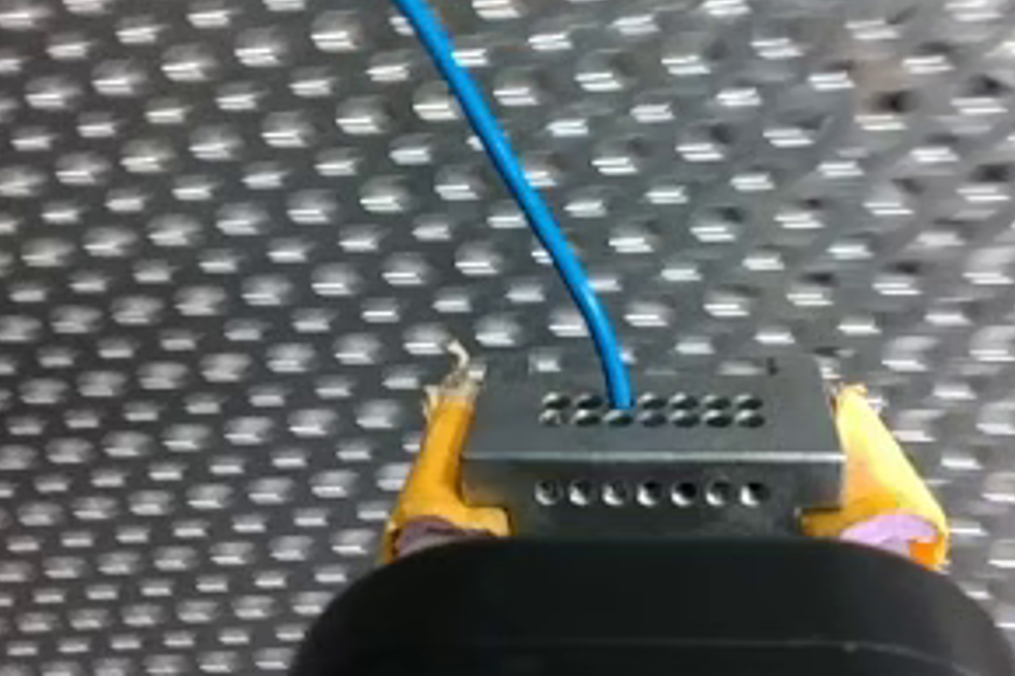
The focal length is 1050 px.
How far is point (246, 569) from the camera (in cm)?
31.7
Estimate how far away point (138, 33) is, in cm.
25.3
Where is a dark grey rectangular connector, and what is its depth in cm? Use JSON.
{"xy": [705, 464], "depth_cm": 11.1}
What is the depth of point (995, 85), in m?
0.225
